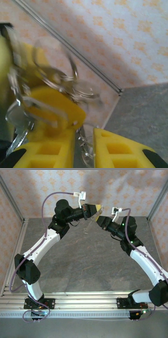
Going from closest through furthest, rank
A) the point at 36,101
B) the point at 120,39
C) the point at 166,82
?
the point at 36,101
the point at 120,39
the point at 166,82

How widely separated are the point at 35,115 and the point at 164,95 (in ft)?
2.073

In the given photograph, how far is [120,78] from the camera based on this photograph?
82.5cm

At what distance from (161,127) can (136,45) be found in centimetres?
32.8

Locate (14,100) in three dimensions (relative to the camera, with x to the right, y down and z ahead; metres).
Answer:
(-0.035, 0.009, 0.068)

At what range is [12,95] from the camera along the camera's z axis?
67 millimetres

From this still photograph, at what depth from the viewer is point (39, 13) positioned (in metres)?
0.735

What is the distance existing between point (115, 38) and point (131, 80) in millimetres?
296

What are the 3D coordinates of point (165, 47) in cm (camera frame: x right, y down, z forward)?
(29.3, -13.1, 48.5)

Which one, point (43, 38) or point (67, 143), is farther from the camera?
point (43, 38)

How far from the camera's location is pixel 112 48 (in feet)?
2.136

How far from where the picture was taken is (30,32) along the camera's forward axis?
73.6cm

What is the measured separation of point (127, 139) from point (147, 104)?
24.26 inches

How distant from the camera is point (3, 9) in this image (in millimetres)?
691

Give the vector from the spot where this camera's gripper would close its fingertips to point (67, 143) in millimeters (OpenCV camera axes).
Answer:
(-9, -4, -24)

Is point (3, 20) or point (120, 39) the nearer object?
point (120, 39)

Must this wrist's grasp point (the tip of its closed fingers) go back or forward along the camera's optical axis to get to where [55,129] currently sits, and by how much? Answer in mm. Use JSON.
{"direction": "back", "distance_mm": 19}

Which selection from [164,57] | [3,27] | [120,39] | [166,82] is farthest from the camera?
[166,82]

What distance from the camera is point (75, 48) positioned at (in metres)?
0.810

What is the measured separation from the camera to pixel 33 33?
74.1 centimetres

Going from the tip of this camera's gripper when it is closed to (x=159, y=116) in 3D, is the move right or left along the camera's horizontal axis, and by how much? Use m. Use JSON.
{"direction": "right", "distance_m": 0.295}

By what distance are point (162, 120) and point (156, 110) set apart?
60mm

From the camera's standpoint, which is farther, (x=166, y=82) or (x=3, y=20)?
(x=3, y=20)

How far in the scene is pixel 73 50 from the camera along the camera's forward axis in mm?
810

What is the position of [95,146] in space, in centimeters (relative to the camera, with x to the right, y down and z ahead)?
(0.6, 3.2, 7.1)

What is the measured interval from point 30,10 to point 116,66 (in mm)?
555

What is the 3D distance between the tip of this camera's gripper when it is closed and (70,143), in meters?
0.020
